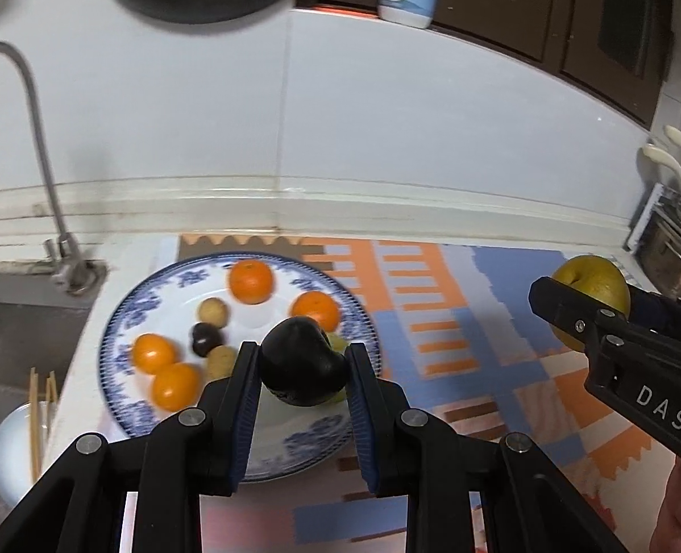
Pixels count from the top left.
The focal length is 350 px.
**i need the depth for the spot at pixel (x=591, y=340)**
I'd say 114 mm.

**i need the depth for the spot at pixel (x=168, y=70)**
I'd say 263 mm.

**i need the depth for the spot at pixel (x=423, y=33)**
I'd say 287 mm.

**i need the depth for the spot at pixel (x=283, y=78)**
I'd say 297 mm.

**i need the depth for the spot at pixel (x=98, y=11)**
I'd say 197 mm.

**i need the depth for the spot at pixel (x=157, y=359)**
I'd say 211 mm.

